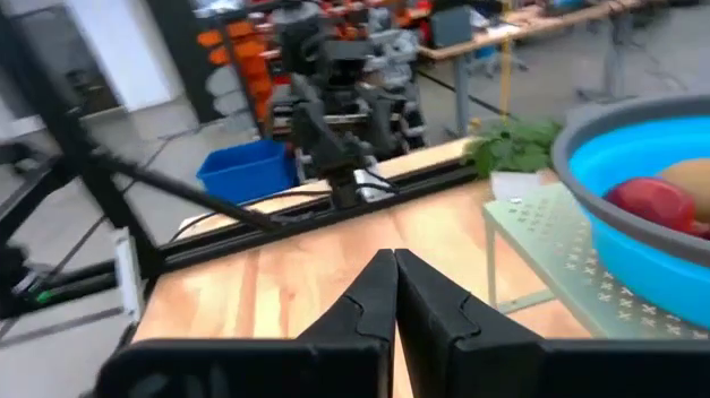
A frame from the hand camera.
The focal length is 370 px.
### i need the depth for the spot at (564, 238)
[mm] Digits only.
285

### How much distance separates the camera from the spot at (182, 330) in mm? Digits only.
511

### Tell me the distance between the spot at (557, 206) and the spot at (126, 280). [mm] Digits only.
601

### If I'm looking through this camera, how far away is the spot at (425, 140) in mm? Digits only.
2298

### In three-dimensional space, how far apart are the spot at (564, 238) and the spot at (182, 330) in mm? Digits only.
491

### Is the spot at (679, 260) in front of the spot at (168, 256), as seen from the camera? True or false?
true

